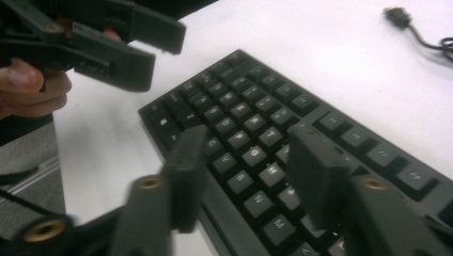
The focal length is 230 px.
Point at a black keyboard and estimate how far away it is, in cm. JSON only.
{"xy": [239, 98], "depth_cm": 20.0}
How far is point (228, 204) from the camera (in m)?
0.144
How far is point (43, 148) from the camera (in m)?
1.199
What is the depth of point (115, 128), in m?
0.236
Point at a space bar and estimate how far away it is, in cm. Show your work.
Position in the image: (243, 242)
Opposite edges: (215, 230), (239, 212)
Size in the image = √((239 − 215)² + (230 − 212)²) = 30 px
Real size ≈ 1.8 cm
Distance = focal length × real size / size in the image = 230 × 1.8 / 30 = 13.8 cm
